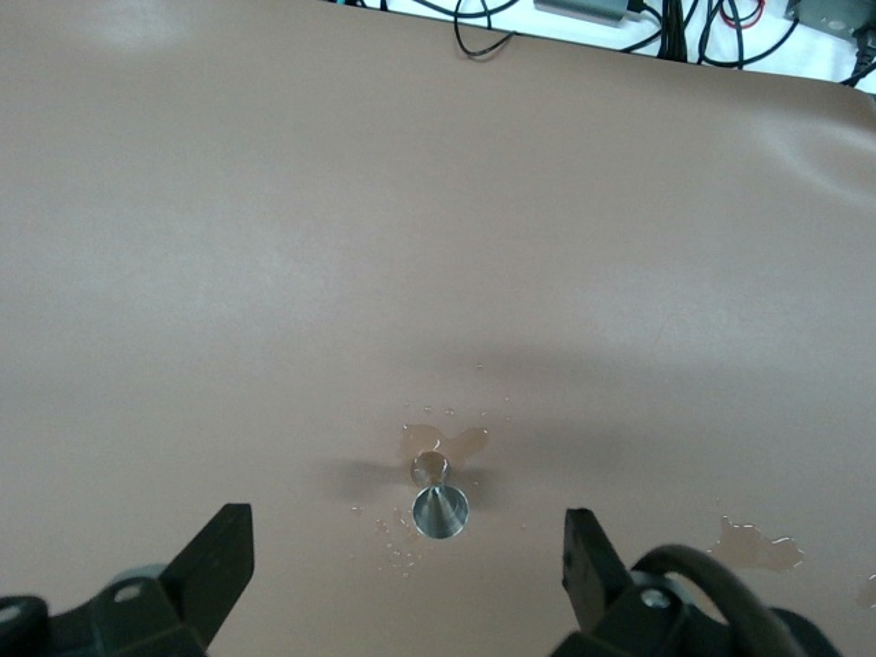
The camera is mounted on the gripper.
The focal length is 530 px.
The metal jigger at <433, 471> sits 56.2 centimeters from the camera.
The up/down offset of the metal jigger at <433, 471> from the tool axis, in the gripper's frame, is 11.8 centimeters down.
